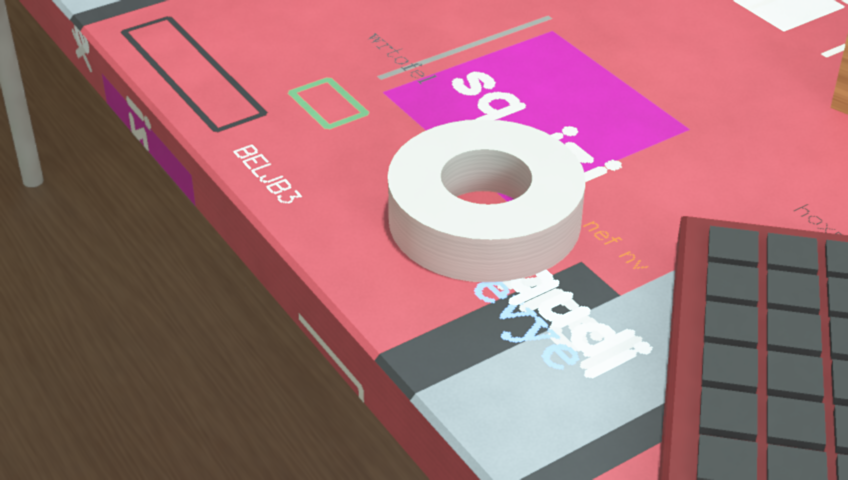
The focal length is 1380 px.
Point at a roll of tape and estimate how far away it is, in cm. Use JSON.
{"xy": [478, 229], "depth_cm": 45.6}
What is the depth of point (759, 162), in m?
0.52
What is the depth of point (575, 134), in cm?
53.0
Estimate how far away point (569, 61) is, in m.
0.57
